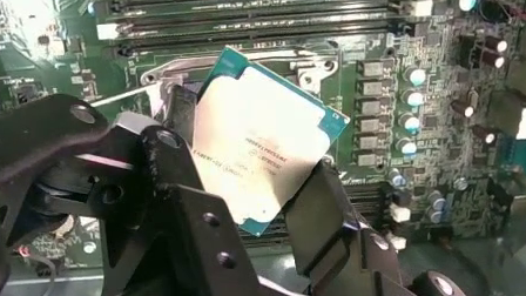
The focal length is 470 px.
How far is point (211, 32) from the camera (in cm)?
23.4
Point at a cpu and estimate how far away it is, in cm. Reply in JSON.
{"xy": [257, 146], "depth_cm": 14.3}
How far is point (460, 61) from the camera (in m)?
0.245
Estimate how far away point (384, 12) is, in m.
0.231
